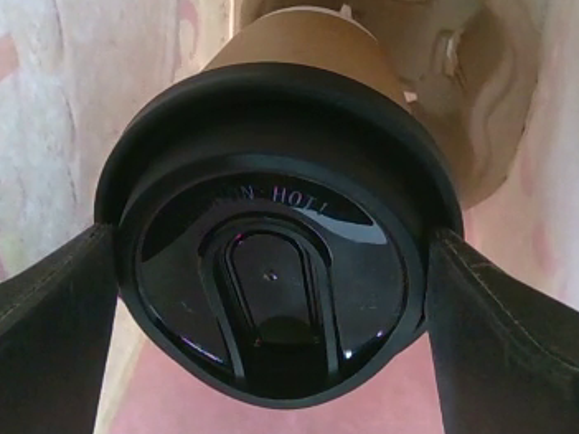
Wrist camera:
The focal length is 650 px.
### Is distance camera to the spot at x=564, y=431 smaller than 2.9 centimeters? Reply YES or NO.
NO

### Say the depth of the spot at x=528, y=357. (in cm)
7.7 centimeters

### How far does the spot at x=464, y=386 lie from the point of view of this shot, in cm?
10.6 centimeters

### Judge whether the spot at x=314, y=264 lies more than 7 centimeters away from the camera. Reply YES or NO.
YES

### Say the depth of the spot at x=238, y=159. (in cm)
12.8 centimeters

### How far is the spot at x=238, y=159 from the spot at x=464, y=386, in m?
0.059 meters

